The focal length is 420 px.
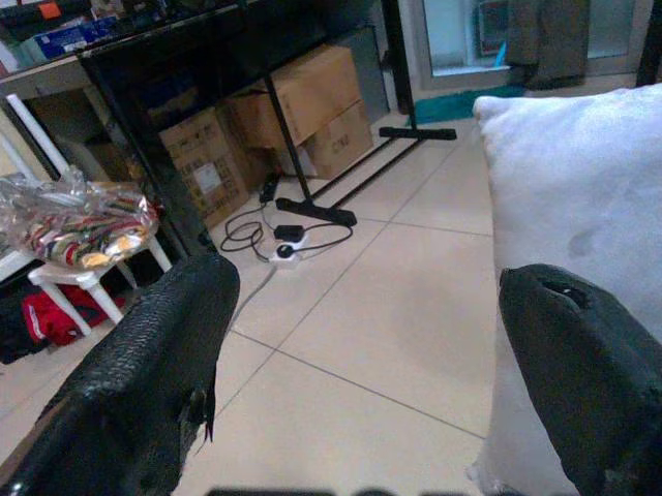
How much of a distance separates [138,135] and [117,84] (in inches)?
4.77

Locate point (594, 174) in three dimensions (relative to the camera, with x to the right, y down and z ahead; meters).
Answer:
(0.146, -0.042, 0.239)

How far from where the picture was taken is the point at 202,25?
108.4cm

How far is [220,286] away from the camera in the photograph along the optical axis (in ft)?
0.303

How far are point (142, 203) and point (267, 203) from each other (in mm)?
557

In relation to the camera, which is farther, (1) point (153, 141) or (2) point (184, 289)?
(1) point (153, 141)

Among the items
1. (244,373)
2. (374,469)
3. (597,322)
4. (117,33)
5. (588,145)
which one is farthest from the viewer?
(117,33)

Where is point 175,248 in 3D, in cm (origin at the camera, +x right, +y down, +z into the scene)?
(-46.2, 0.0, 120.8)

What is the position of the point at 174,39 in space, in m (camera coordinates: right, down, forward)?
(-0.403, -0.518, 1.039)

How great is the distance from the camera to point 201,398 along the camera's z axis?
0.241 ft

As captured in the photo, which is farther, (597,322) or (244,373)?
(244,373)

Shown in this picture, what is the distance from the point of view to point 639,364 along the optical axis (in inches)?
2.45

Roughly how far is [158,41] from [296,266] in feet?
2.196

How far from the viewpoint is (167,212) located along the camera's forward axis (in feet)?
3.652

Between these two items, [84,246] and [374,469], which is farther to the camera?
[84,246]

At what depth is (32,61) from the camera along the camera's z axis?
119.6cm

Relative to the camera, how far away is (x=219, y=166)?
1512mm

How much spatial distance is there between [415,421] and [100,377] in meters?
0.780

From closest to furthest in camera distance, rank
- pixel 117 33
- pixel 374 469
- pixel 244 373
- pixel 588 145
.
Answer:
1. pixel 588 145
2. pixel 374 469
3. pixel 244 373
4. pixel 117 33

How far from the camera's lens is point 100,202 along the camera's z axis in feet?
3.254

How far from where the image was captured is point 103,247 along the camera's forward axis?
1015 mm

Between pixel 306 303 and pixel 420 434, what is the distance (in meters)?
0.453

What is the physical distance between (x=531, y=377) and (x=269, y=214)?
1461 mm
